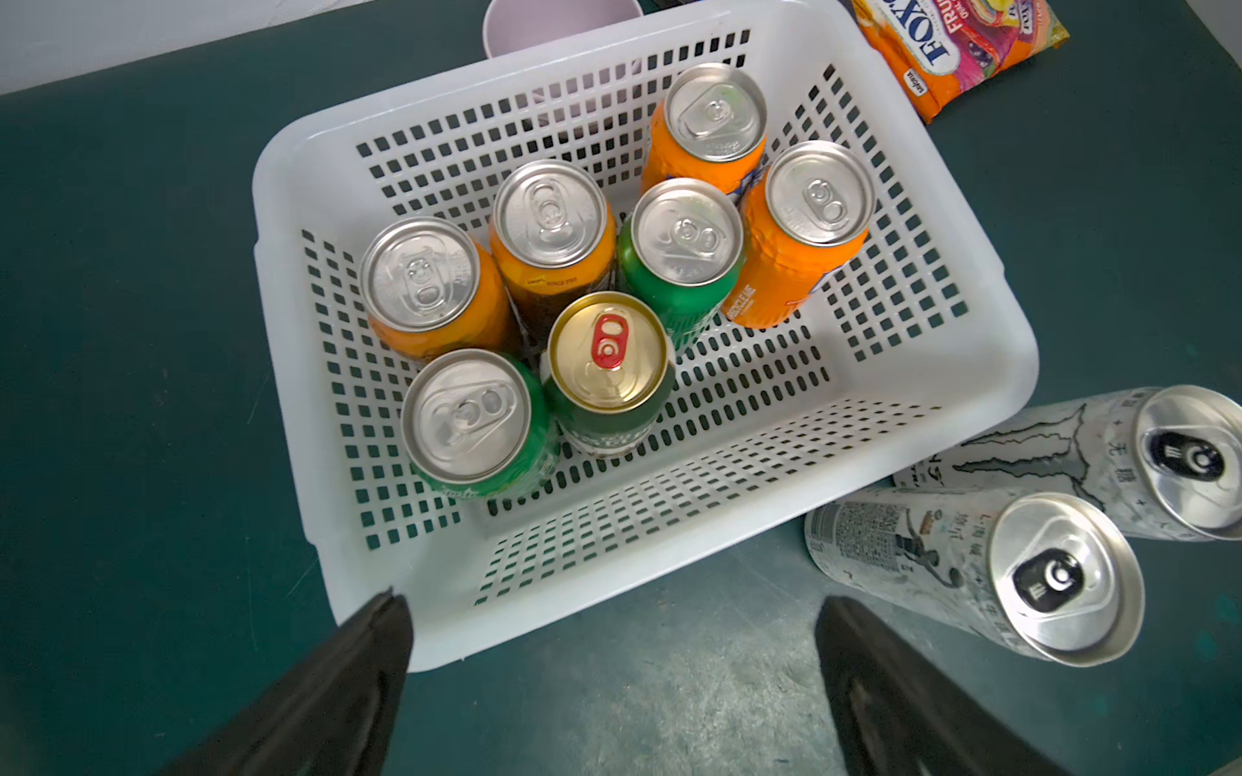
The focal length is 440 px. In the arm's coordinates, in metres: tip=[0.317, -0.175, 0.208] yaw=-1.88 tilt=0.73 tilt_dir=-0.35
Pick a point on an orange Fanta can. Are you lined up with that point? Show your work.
Orange Fanta can: pixel (808, 208)
Spot straight below the gripper: (607, 561)
Gap right in the image: about 0.097 m
Gap up in the image: about 0.152 m
Image right, in the arm's axes = (cos(yaw), sin(yaw)) = (cos(-1.88), sin(-1.88)) = (-0.304, -0.953)
Image up, in the arm's axes = (-sin(yaw), cos(yaw)) = (0.953, -0.304)
Move = gap right * image right + gap up * image up = 0.097 * (-0.304, -0.953) + 0.152 * (0.953, -0.304) = (0.115, -0.139) m
Target = tip + move = (0.317, -0.175) + (0.115, -0.139) = (0.432, -0.314) m
Length of the move = sqrt(0.115^2 + (-0.139)^2) = 0.180 m
Lined up (within 0.02 m)? 0.180 >= 0.02, so no
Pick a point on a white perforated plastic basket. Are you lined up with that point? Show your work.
White perforated plastic basket: pixel (808, 405)
Spot straight below the gripper: (607, 561)
Gap right in the image: about 0.144 m
Gap up in the image: about 0.083 m
Image right, in the arm's axes = (cos(yaw), sin(yaw)) = (cos(-1.88), sin(-1.88)) = (-0.304, -0.953)
Image up, in the arm's axes = (-sin(yaw), cos(yaw)) = (0.953, -0.304)
Move = gap right * image right + gap up * image up = 0.144 * (-0.304, -0.953) + 0.083 * (0.953, -0.304) = (0.035, -0.162) m
Target = tip + move = (0.317, -0.175) + (0.035, -0.162) = (0.352, -0.337) m
Length of the move = sqrt(0.035^2 + (-0.162)^2) = 0.166 m
Lined up (within 0.02 m)? 0.166 >= 0.02, so no
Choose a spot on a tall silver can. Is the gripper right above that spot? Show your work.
Tall silver can: pixel (1045, 448)
Spot straight below the gripper: (607, 561)
Gap right in the image: about 0.196 m
Gap up in the image: about 0.044 m
Image right, in the arm's axes = (cos(yaw), sin(yaw)) = (cos(-1.88), sin(-1.88)) = (-0.304, -0.953)
Image up, in the arm's axes = (-sin(yaw), cos(yaw)) = (0.953, -0.304)
Move = gap right * image right + gap up * image up = 0.196 * (-0.304, -0.953) + 0.044 * (0.953, -0.304) = (-0.018, -0.200) m
Target = tip + move = (0.317, -0.175) + (-0.018, -0.200) = (0.299, -0.375) m
Length of the move = sqrt((-0.018)^2 + (-0.200)^2) = 0.201 m
Lined up (within 0.02 m)? 0.201 >= 0.02, so no
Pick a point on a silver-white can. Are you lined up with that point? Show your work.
Silver-white can: pixel (1011, 564)
Spot straight below the gripper: (607, 561)
Gap right in the image: about 0.143 m
Gap up in the image: about 0.002 m
Image right, in the arm's axes = (cos(yaw), sin(yaw)) = (cos(-1.88), sin(-1.88)) = (-0.304, -0.953)
Image up, in the arm's axes = (-sin(yaw), cos(yaw)) = (0.953, -0.304)
Move = gap right * image right + gap up * image up = 0.143 * (-0.304, -0.953) + 0.002 * (0.953, -0.304) = (-0.042, -0.137) m
Target = tip + move = (0.317, -0.175) + (-0.042, -0.137) = (0.275, -0.312) m
Length of the move = sqrt((-0.042)^2 + (-0.137)^2) = 0.143 m
Lined up (within 0.02 m)? 0.143 >= 0.02, so no
